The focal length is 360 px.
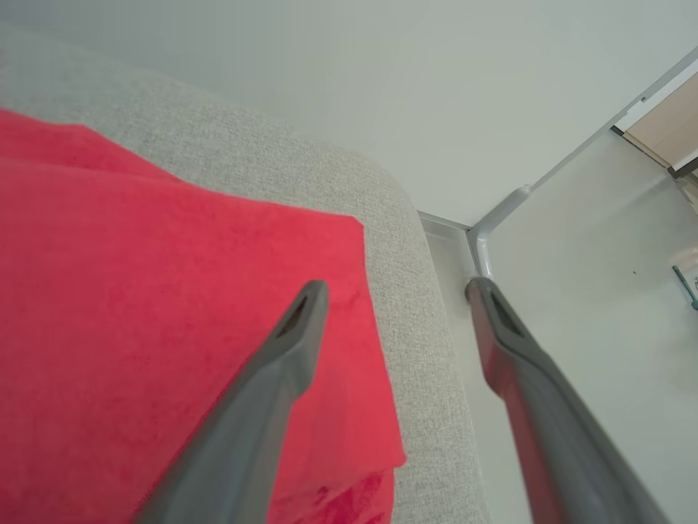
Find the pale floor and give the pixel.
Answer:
[611,377]

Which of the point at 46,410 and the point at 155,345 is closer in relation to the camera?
the point at 46,410

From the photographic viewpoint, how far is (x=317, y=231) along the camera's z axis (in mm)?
205

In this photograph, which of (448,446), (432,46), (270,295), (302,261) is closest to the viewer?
(270,295)

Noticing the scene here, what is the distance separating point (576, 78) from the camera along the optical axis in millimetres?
567

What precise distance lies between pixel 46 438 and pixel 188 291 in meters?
0.062

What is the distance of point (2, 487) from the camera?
0.093 m

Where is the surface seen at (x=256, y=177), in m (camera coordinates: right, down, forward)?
(-0.064, -0.059, 0.256)

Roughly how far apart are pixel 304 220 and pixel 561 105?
0.638 meters

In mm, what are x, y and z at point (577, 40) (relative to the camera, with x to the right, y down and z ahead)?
(356, -348, 514)

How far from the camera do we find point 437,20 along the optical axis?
487 millimetres

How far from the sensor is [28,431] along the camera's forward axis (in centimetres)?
10.1

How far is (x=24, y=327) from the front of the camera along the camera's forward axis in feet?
0.371

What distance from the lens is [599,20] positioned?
1.607 ft

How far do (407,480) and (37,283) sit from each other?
0.608ft

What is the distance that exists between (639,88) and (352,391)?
0.757 m

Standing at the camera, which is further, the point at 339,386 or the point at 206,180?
the point at 206,180

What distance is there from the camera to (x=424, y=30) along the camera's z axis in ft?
1.632
